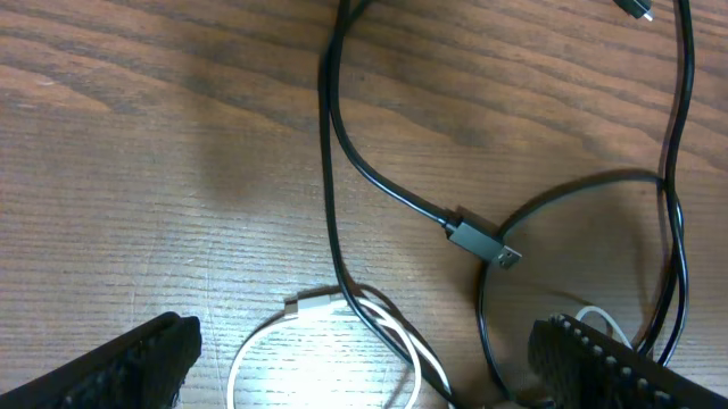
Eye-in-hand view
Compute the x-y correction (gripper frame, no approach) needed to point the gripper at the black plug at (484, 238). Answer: Right by 6.2 cm; down by 2.8 cm.
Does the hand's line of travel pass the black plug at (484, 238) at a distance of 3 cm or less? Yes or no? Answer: No.
